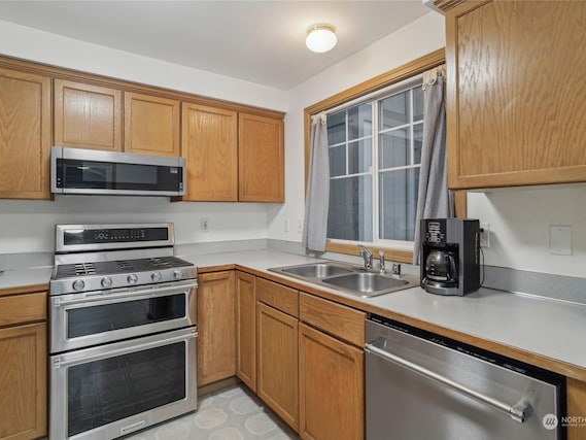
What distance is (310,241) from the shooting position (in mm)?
2578

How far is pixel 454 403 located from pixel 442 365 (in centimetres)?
12

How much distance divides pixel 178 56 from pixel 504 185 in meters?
2.24

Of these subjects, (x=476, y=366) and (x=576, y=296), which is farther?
(x=576, y=296)

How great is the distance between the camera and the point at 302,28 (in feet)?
6.43

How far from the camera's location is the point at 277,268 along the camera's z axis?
215 cm

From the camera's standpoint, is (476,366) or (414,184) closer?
(476,366)

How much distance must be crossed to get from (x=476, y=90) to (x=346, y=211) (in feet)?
4.50

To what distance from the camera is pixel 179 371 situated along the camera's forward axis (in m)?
2.04

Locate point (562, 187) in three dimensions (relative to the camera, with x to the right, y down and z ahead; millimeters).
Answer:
(1050, -128, 1261)

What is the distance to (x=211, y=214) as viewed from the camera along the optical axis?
2.91 metres

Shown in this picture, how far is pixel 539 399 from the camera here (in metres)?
0.86

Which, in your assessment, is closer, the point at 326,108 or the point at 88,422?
the point at 88,422

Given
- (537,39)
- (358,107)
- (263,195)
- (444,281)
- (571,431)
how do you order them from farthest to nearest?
(263,195)
(358,107)
(444,281)
(537,39)
(571,431)

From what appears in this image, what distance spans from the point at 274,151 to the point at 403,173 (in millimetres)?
1279

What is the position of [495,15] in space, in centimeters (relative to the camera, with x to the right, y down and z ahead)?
(76, -76, 121)

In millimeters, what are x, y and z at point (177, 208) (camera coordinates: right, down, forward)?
(-982, -96, 2715)

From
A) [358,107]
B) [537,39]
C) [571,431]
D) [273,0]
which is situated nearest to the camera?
[571,431]

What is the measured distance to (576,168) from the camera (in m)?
1.03

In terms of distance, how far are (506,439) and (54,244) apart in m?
2.65

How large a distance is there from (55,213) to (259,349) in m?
1.70

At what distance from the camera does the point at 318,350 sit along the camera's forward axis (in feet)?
5.29

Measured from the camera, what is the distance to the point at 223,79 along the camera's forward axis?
2665 mm
